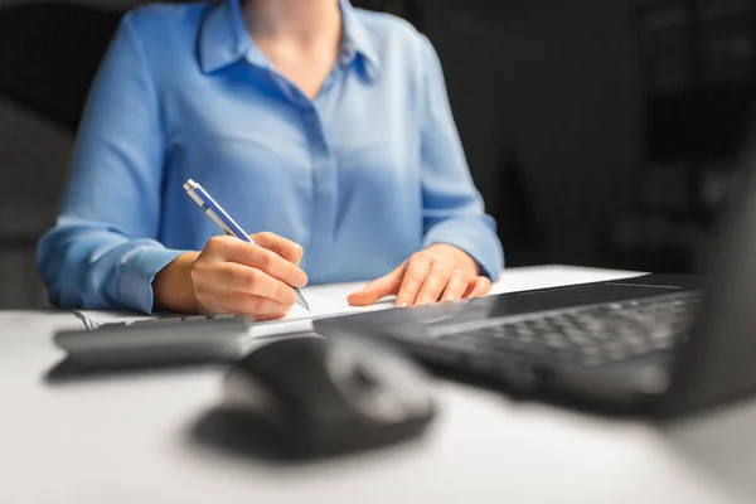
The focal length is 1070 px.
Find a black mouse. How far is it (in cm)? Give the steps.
Pixel: (330, 393)
Opposite edges: (224, 388), (434, 401)
Size in pixels = √((434 - 224)² + (401 - 388)²) = 210 px
Physical size ≈ 10.0 cm
Distance from the camera = focal length · physical size / size in pixels = 1070 · 10.0 / 210 = 51.0 cm
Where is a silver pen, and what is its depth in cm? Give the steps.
Pixel: (226, 222)
Opposite edges: (187, 180), (309, 310)
Size in pixels = √((309 - 187)² + (310 - 180)²) = 178 px
Physical size ≈ 13.9 cm
Distance from the camera = focal length · physical size / size in pixels = 1070 · 13.9 / 178 = 83.6 cm
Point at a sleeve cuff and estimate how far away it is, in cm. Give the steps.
Pixel: (143, 275)
Opposite edges: (127, 306), (158, 247)
Size in pixels = √((158 - 127)² + (306 - 247)²) = 67 px
Physical size ≈ 5.4 cm
Distance from the camera = focal length · physical size / size in pixels = 1070 · 5.4 / 67 = 86.2 cm
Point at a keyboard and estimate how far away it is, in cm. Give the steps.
Pixel: (585, 332)
Opposite edges: (436, 342), (691, 321)
Size in pixels = √((691 - 436)² + (342 - 321)²) = 256 px
Physical size ≈ 14.8 cm
Distance from the camera = focal length · physical size / size in pixels = 1070 · 14.8 / 256 = 61.9 cm
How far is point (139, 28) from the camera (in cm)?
115.2
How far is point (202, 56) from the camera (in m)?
1.131
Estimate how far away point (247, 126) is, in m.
1.119
